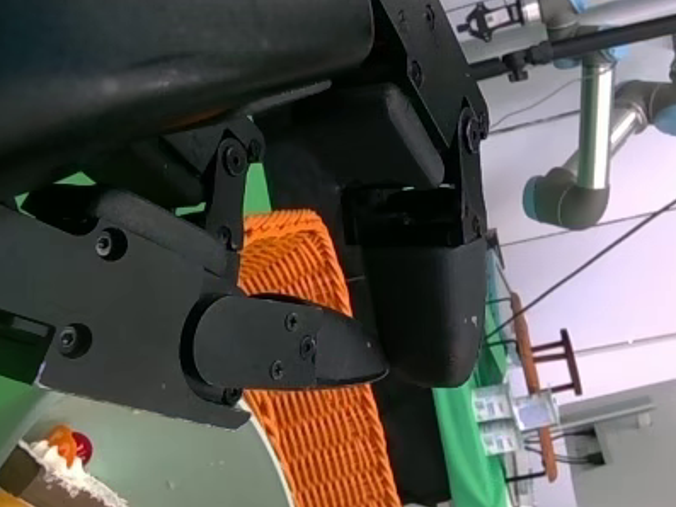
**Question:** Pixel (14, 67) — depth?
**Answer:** Around 0.07m.

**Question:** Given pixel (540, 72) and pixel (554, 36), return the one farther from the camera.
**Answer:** Pixel (540, 72).

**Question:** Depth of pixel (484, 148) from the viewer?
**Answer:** Around 1.97m.

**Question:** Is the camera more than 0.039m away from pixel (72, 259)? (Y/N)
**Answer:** Y.

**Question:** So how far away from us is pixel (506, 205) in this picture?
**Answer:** Around 2.03m.

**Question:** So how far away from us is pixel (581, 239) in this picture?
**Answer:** Around 2.02m.

